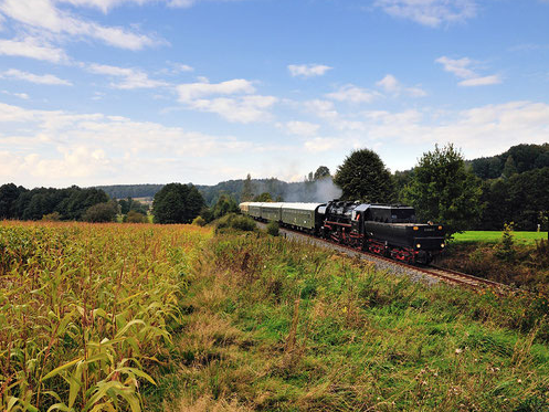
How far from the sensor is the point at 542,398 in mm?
4181

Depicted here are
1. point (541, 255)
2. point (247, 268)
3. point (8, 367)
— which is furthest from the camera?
point (541, 255)

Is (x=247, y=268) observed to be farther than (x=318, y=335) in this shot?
Yes

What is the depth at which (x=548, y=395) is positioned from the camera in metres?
4.40

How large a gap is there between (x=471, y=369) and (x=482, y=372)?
0.79ft

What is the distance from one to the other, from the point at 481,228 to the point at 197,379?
67.7 m

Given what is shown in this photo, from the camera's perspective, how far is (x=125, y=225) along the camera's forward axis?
19.3 metres

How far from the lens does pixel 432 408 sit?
391 centimetres

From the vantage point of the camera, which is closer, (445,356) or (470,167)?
(445,356)

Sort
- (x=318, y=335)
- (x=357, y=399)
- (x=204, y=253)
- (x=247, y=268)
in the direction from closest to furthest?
(x=357, y=399)
(x=318, y=335)
(x=247, y=268)
(x=204, y=253)

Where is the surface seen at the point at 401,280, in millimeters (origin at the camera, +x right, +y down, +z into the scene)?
(3968, 2323, 10618)

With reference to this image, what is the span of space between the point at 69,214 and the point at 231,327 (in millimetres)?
53929

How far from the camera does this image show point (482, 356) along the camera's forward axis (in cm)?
546

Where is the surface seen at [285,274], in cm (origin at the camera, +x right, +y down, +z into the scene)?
(33, 213, 1042)

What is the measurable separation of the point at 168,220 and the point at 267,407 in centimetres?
6559

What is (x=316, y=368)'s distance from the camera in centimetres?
479

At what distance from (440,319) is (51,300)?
757cm

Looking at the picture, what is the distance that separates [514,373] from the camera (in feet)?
16.5

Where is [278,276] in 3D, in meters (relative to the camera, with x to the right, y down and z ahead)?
(0.12, 2.07, 9.84)

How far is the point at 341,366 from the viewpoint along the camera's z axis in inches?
193

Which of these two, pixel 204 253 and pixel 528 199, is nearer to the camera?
pixel 204 253

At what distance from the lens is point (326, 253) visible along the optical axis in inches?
595

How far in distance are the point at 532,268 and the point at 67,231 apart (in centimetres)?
2611
